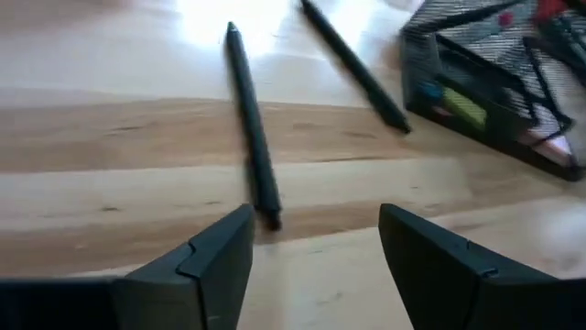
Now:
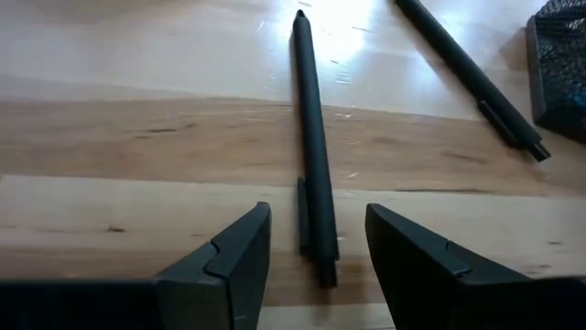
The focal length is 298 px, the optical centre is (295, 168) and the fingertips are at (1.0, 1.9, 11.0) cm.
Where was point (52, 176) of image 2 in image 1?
[44, 172]
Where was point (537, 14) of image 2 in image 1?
[404, 27]
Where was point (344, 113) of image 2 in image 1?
[273, 106]
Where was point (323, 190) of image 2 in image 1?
[265, 166]
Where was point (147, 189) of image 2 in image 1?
[128, 176]
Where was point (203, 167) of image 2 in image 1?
[169, 155]
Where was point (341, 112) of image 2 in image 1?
[271, 106]
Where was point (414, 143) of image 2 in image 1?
[324, 126]
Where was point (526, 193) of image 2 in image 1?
[398, 157]
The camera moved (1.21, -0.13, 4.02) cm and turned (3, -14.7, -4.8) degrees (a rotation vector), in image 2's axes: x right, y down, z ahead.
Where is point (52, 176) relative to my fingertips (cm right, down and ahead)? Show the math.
Same point in image 1: (44, 172)
Lens distortion: small
Corrected for the turn = (44, 172) rotated by (-3, 14.7, 4.8) degrees = (153, 171)
Parallax in x = 153 - 52 = 101 px
Pixels from centre = 153 - 295 = -142 px
Depth = (focal length * move right - pixels from centre * move ahead) / parallax = (298 * 1.21 - (-142) * 4.02) / 101 = (360.58 - (-570.84)) / 101 = 931.42 / 101 = 9.2 cm
Right of the camera = (x - centre x) * depth / focal length = (52 - 295) * 9.2 / 298 = -7.5 cm
Down from the camera = (y - centre y) * depth / focal length = (176 - 168) * 9.2 / 298 = 0.2 cm
From the fingertips = (right, down, depth) - fingertips = (-7.5, 0.2, 9.2) - (1.0, 1.9, 11.0) = (-8.5, -1.7, -1.8) cm
If I closed now, would that point be between the fingertips? no
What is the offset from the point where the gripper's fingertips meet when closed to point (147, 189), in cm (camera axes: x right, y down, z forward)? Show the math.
Same point in image 1: (128, 176)
Lens distortion: small
Corrected for the turn = (128, 176) rotated by (-3, 14.7, 4.8) degrees = (217, 181)
Parallax in x = 217 - 147 = 70 px
Pixels from centre = 217 - 295 = -78 px
Depth = (focal length * move right - pixels from centre * move ahead) / parallax = (298 * 1.21 - (-78) * 4.02) / 70 = (360.58 - (-313.56)) / 70 = 674.14 / 70 = 9.6 cm
Right of the camera = (x - centre x) * depth / focal length = (147 - 295) * 9.6 / 298 = -4.8 cm
Down from the camera = (y - centre y) * depth / focal length = (189 - 168) * 9.6 / 298 = 0.7 cm
From the fingertips = (right, down, depth) - fingertips = (-4.8, 0.7, 9.6) - (1.0, 1.9, 11.0) = (-5.8, -1.2, -1.4) cm
If I closed now, would that point be between the fingertips? no
